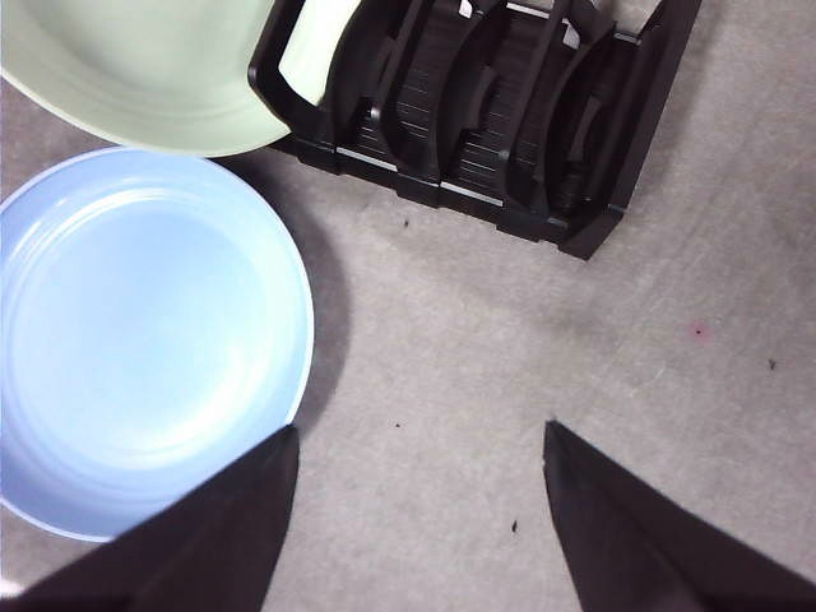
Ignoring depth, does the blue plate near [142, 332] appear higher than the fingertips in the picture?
yes
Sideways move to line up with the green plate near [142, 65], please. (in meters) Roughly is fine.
0.13 left
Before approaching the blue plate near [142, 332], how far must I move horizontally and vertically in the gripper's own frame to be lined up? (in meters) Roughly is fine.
0.15 left, 0.05 down
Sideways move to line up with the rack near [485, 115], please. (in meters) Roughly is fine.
0.03 right
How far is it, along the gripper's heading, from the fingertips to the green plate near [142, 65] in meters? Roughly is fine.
0.19
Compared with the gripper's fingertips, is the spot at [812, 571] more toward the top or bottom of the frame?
bottom
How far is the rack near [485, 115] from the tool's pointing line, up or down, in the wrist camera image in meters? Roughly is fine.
0.06 up
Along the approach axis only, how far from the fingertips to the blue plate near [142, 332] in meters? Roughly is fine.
0.18
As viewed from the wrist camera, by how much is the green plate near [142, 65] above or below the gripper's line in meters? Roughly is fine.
0.08 up
